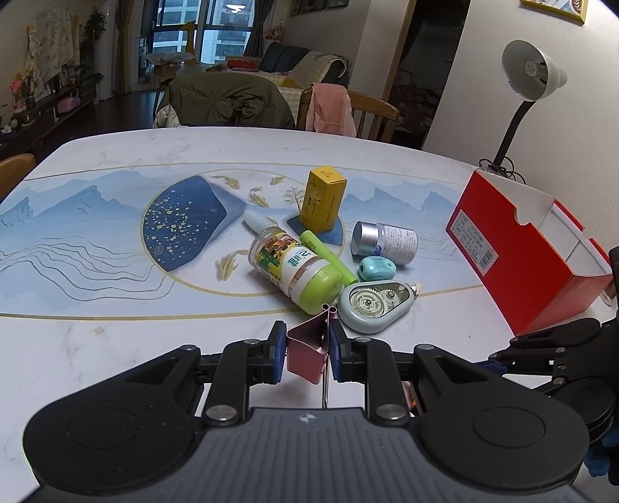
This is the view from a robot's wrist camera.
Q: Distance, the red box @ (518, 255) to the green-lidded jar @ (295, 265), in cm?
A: roughly 27.0cm
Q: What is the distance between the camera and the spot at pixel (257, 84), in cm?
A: roughly 106.9cm
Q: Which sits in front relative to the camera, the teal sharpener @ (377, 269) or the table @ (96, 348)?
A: the table
